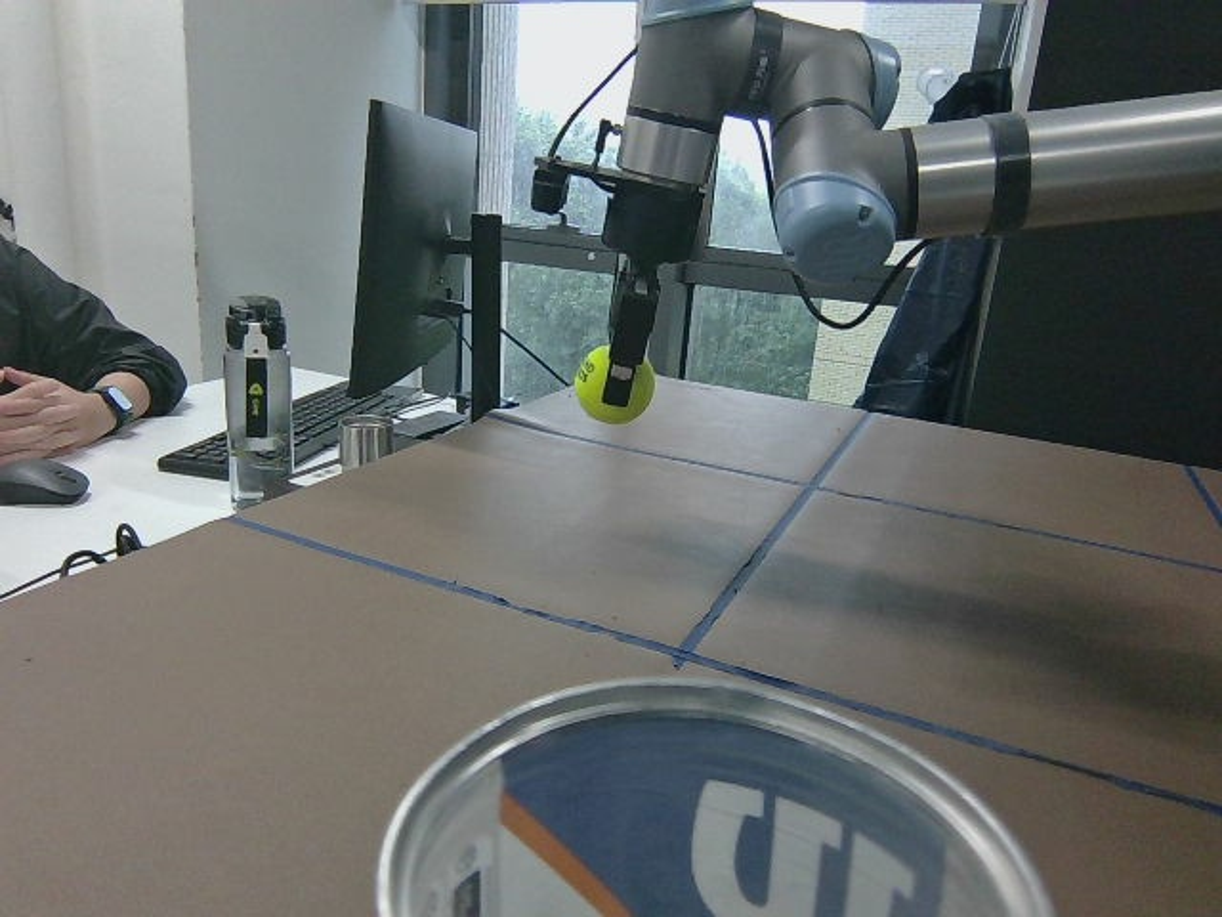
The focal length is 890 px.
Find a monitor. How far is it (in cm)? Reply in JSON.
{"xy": [413, 237], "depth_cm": 108.1}
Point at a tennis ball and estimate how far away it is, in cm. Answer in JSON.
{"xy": [594, 386], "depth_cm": 72.7}
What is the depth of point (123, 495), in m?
1.03
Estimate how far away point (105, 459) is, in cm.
113.8
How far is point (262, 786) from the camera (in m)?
0.42
